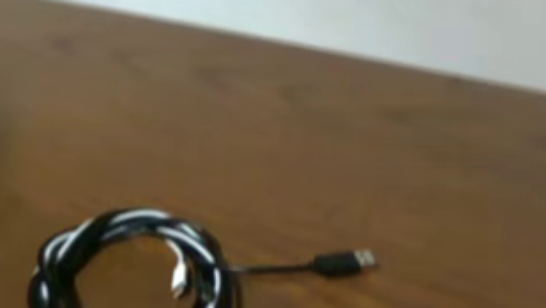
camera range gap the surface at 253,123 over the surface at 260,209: 97 millimeters.
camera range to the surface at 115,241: 397 millimeters.
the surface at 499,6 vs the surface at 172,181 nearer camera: The surface at 172,181.
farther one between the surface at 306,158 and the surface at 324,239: The surface at 306,158.
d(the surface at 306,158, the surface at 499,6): 250 millimeters.
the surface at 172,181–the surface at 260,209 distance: 77 millimeters.
